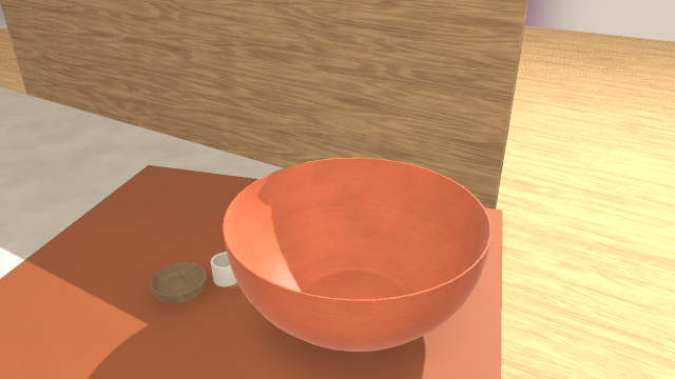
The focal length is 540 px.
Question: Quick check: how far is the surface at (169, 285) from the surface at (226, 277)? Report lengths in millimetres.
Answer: 64 mm

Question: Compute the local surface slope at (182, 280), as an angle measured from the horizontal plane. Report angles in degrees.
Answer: 0 deg

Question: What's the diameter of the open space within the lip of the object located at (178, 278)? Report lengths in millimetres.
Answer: 55 mm

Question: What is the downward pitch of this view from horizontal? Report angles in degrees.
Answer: 29 deg

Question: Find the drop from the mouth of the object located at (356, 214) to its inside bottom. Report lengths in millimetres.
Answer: 111 mm

